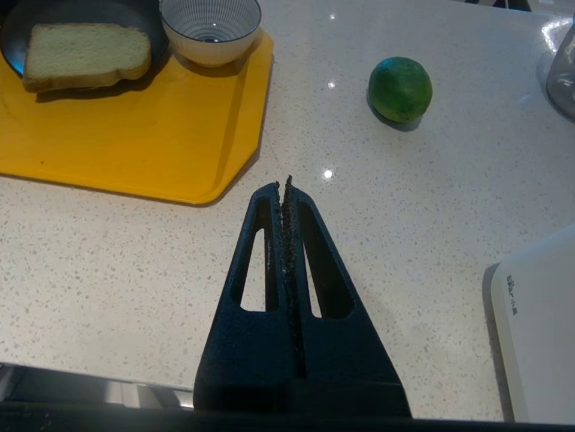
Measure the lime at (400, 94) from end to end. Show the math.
Real size ≈ 7.2 cm
Edge pixels: (400, 57), (400, 122)
Size in the image = 122 − 57 = 65 px
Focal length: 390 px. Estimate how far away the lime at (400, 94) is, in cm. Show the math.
Distance = focal length × real size ÷ size in the image = 390 × 7.2 ÷ 65 = 43.2 cm
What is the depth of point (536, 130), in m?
0.478
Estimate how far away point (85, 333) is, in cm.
32.6
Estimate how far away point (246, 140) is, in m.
0.401
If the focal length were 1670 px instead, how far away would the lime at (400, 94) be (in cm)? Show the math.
Distance = focal length × real size ÷ size in the image = 1670 × 7.2 ÷ 65 = 185.0 cm
